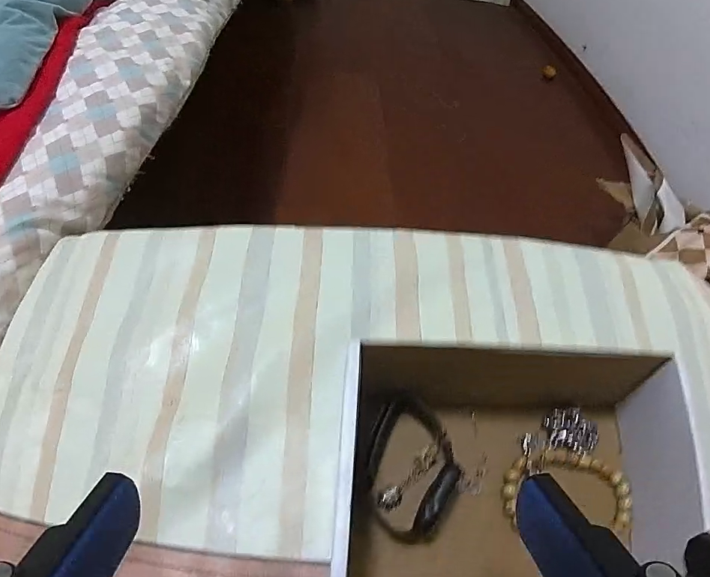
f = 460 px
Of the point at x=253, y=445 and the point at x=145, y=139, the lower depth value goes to the point at x=253, y=445.
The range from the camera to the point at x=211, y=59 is 1.41 metres.
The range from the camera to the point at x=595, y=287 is 0.31 metres.
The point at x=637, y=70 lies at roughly 1.05 metres from the camera.
